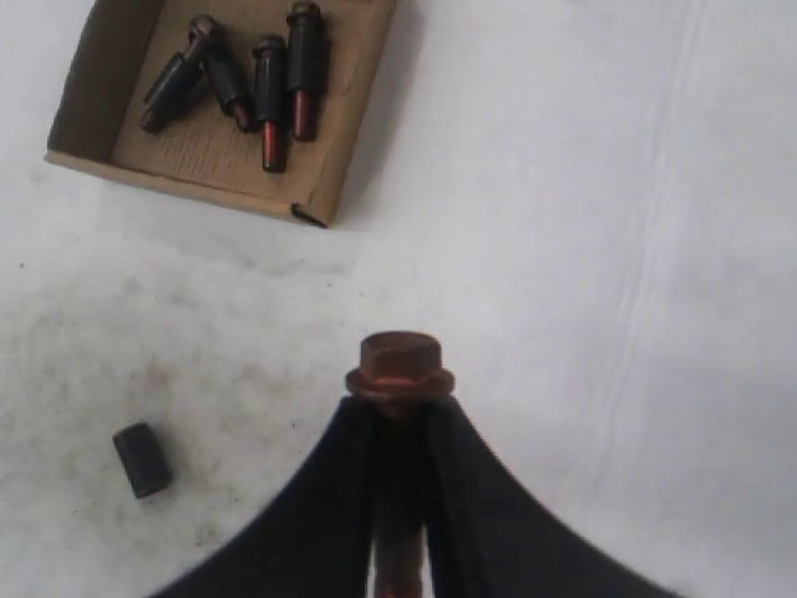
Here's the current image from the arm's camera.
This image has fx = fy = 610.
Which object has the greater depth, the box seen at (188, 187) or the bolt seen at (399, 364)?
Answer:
box
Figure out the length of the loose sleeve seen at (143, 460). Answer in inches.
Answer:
1.4
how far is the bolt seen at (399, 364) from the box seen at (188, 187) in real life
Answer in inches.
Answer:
8.9
